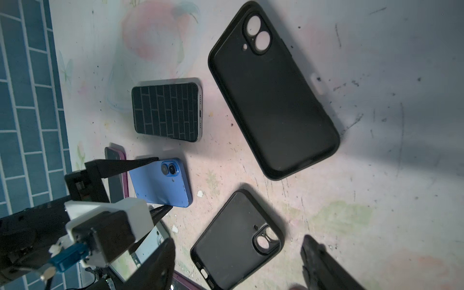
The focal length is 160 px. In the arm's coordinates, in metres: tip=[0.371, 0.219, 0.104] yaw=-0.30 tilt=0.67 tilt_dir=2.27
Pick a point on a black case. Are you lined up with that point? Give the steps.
Black case: pixel (286, 125)
Where the gripper would land if lowered vertically: (282, 194)
Error right in the picture ≈ 0.004 m
Error up in the picture ≈ 0.066 m
Picture right, in the arm's axes = (cos(yaw), sin(yaw)) = (cos(-0.30), sin(-0.30)) = (0.955, -0.296)
Picture up, in the arm's axes = (-sin(yaw), cos(yaw)) = (0.296, 0.955)
Move = error right · picture right + error up · picture up = 0.004 · (0.955, -0.296) + 0.066 · (0.296, 0.955) = (0.023, 0.062) m
Target = tip + move = (0.371, 0.219) + (0.023, 0.062) = (0.394, 0.281) m
Distance to move = √(0.023² + 0.062²) = 0.066 m
Lined up (within 0.02 m)? 0.066 ≥ 0.02, so no
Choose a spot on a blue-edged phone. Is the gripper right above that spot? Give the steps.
Blue-edged phone: pixel (160, 181)
Where the gripper would land if lowered vertically: (282, 194)
Error right in the picture ≈ -0.190 m
Error up in the picture ≈ -0.015 m (measured parallel to the ground, though from here the point appears above the landing spot)
Picture right, in the arm's axes = (cos(yaw), sin(yaw)) = (cos(-0.30), sin(-0.30)) = (0.955, -0.296)
Picture up, in the arm's axes = (-sin(yaw), cos(yaw)) = (0.296, 0.955)
Move = error right · picture right + error up · picture up = -0.190 · (0.955, -0.296) + (-0.015) · (0.296, 0.955) = (-0.186, 0.042) m
Target = tip + move = (0.371, 0.219) + (-0.186, 0.042) = (0.185, 0.261) m
Distance to move = √((-0.186)² + 0.042²) = 0.191 m
Lined up (within 0.02 m)? 0.191 ≥ 0.02, so no
